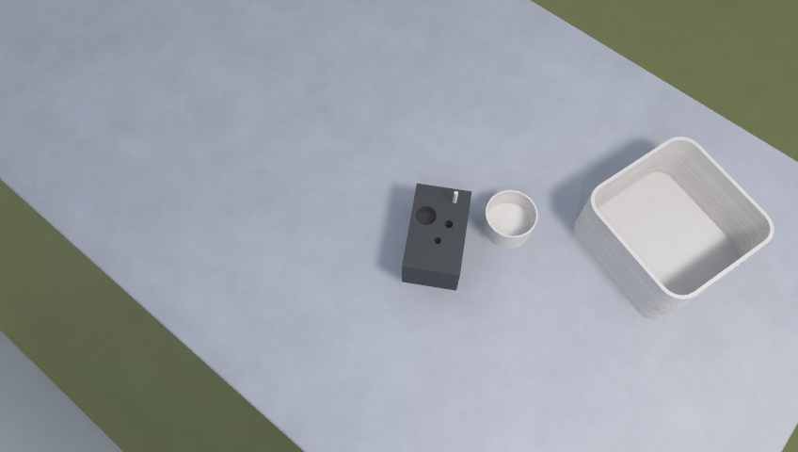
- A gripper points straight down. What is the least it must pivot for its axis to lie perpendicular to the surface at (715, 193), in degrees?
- 90°
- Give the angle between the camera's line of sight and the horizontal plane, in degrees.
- 66°
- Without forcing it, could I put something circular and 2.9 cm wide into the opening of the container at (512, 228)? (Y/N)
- Y
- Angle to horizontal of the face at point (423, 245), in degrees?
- 0°
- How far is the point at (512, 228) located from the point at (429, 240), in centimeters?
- 12.0 cm
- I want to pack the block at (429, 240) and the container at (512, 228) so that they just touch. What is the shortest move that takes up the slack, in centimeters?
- 2.0 cm
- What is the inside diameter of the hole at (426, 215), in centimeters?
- 2.4 cm
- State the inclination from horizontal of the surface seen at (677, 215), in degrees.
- 0°
